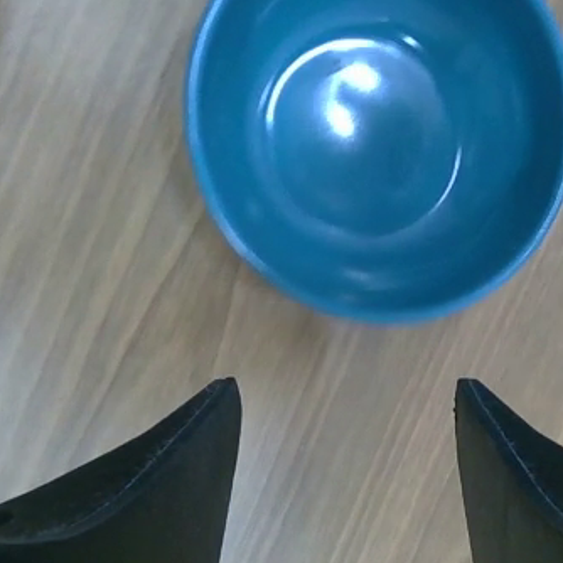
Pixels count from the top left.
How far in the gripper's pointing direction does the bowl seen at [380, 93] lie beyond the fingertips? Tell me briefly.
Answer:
Estimated 11.5 cm.
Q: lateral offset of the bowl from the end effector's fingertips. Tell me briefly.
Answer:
Around 1.0 cm to the right.
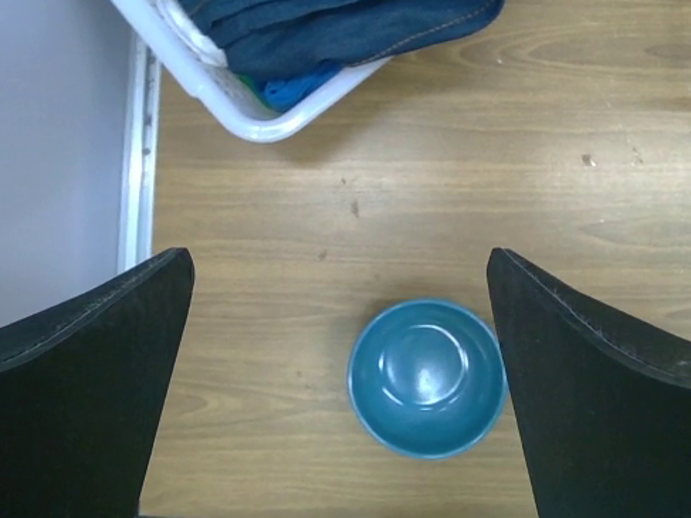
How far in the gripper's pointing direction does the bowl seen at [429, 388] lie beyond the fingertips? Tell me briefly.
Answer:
Estimated 8.1 cm.
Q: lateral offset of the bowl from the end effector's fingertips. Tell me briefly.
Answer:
Around 6.0 cm to the right.
